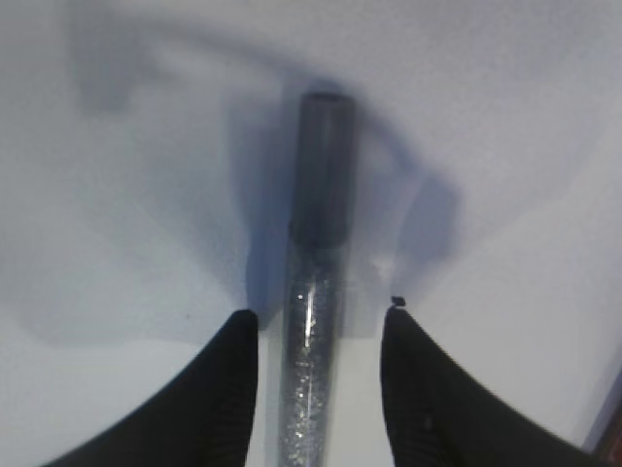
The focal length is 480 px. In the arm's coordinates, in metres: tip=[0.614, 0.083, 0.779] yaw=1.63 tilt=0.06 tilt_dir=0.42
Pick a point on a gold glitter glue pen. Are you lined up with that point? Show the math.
Gold glitter glue pen: at (327, 126)
Going straight down, the gripper lands at: (320, 342)
Offset right in the image ≈ 0.000 m
Offset up in the image ≈ 0.055 m
Image right, in the arm's axes = (cos(yaw), sin(yaw)) = (cos(1.63), sin(1.63)) = (-0.059, 0.998)
Image up, in the arm's axes = (-sin(yaw), cos(yaw)) = (-0.998, -0.059)
Move = offset right × image right + offset up × image up = 0.000 × (-0.059, 0.998) + 0.055 × (-0.998, -0.059) = (-0.055, -0.003) m
Target = tip + move = (0.614, 0.083) + (-0.055, -0.003) = (0.559, 0.080) m
Distance to move = √((-0.055)² + (-0.003)²) = 0.055 m
Lined up (within 0.02 m)? 0.055 ≥ 0.02, so no
